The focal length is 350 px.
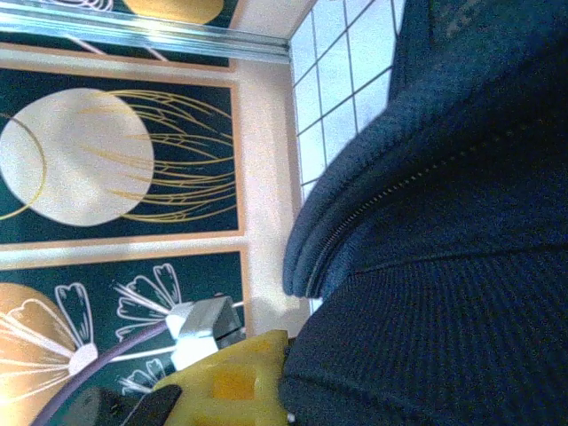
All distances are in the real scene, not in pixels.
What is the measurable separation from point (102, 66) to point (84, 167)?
198mm

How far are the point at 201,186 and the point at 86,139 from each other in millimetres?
226

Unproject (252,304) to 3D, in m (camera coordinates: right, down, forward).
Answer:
(-0.065, 0.183, 0.729)

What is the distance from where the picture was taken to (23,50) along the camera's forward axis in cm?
61.6

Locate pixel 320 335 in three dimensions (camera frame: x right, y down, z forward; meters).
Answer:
(0.009, 0.028, 0.082)

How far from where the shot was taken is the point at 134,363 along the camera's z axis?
63.3 centimetres

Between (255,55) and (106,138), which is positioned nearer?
(106,138)

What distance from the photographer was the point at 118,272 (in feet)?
2.120

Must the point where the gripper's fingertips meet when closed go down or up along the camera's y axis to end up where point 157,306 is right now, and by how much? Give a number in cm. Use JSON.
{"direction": "down", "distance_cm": 13.7}

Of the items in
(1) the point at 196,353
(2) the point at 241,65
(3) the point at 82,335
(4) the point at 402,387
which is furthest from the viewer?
(2) the point at 241,65

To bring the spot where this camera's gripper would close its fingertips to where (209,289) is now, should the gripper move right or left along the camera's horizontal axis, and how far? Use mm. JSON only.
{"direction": "left", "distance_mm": 152}

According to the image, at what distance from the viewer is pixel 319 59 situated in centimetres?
59.7

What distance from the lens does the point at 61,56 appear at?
637 mm

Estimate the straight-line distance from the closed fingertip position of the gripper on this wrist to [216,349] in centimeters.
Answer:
13.1

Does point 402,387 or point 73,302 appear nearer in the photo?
point 402,387

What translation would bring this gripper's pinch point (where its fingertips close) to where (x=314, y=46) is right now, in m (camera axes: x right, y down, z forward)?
(0.052, -0.333, 0.519)

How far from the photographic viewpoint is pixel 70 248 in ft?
2.043

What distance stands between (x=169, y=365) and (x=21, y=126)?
1.650ft

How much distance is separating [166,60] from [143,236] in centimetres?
35.7

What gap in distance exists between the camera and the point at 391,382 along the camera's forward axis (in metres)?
0.062

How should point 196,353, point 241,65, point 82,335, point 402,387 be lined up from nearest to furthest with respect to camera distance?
point 402,387 < point 196,353 < point 82,335 < point 241,65

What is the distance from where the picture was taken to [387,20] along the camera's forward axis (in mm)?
431

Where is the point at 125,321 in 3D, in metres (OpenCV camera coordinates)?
(-0.292, 0.193, 0.642)

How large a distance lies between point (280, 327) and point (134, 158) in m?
0.452

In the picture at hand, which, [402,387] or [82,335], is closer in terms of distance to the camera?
[402,387]

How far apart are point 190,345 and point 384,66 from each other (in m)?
0.399

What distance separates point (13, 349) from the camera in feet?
1.901
